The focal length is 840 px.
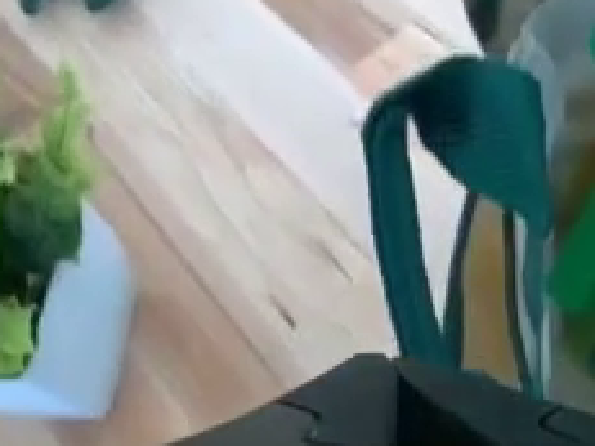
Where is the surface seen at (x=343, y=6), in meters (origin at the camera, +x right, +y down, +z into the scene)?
(0.021, -0.095, 0.371)

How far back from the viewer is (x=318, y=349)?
0.296 metres

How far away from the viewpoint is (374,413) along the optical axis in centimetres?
7.7

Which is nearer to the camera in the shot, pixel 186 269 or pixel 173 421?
pixel 173 421

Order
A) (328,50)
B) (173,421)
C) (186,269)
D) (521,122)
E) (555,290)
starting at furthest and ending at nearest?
1. (328,50)
2. (186,269)
3. (173,421)
4. (555,290)
5. (521,122)

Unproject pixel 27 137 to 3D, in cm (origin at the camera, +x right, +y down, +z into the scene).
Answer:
(-12.1, -3.8, 38.1)

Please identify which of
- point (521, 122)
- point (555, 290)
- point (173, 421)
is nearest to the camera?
point (521, 122)

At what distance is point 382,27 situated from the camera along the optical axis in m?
0.361

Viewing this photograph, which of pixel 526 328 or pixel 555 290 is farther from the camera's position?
pixel 555 290

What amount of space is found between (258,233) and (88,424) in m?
0.095

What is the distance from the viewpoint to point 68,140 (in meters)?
0.252

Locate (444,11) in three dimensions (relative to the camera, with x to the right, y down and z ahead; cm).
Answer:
(6.2, -8.9, 35.6)

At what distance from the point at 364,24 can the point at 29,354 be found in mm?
206

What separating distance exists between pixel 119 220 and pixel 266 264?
68mm

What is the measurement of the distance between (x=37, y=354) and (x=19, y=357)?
0.026m

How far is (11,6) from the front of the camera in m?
0.427

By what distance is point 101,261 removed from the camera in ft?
0.936

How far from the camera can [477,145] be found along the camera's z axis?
6.25 inches

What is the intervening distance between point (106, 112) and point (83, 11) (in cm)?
6.6

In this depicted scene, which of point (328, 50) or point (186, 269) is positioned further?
point (328, 50)

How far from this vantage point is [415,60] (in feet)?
1.140

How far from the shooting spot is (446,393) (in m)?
0.086

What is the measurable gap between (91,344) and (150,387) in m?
0.035
